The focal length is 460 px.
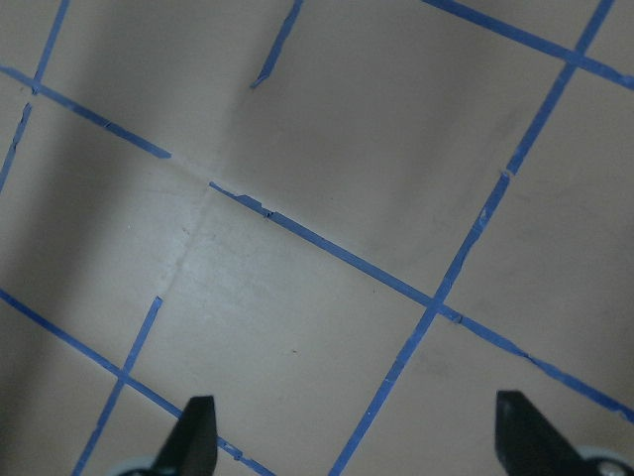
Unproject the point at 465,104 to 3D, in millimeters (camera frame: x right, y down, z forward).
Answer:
(125, -115, 402)

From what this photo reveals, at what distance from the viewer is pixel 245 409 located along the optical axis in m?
0.472

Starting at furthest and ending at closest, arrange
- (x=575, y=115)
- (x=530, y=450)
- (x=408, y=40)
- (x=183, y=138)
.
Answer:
(x=183, y=138) > (x=408, y=40) > (x=575, y=115) > (x=530, y=450)

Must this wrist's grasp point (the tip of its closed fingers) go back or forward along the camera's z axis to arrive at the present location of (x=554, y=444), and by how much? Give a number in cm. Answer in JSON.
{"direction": "back", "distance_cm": 4.7}

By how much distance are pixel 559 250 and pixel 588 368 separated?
105 millimetres

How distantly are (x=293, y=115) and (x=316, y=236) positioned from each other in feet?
0.387

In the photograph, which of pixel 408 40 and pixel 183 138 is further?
pixel 183 138

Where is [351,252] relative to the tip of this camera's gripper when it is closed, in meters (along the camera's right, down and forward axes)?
(0.016, -0.044, 0.276)

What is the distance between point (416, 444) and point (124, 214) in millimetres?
377

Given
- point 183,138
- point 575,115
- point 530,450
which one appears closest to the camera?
point 530,450

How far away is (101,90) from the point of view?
48.6 cm

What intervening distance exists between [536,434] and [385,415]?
0.342 meters

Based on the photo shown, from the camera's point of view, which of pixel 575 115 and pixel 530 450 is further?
pixel 575 115

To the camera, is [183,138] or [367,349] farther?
[183,138]

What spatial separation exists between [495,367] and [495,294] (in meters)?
0.067

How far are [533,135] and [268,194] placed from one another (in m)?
0.245

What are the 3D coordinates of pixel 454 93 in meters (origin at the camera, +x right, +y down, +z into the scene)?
(0.116, -0.125, 0.404)

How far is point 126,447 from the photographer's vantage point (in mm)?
510

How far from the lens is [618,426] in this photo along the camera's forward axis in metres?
0.391

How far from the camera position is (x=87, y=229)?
19.77 inches

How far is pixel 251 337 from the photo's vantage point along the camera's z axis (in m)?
0.465

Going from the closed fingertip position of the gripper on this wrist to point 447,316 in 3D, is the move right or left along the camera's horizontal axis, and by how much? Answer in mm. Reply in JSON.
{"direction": "right", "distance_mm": 103}

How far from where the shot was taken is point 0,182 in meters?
0.526

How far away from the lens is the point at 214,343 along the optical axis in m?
0.476

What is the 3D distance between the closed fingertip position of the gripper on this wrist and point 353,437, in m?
0.320

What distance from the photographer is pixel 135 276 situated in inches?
19.37

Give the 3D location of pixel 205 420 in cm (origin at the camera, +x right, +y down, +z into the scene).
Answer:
(-3.4, 5.4, 13.2)
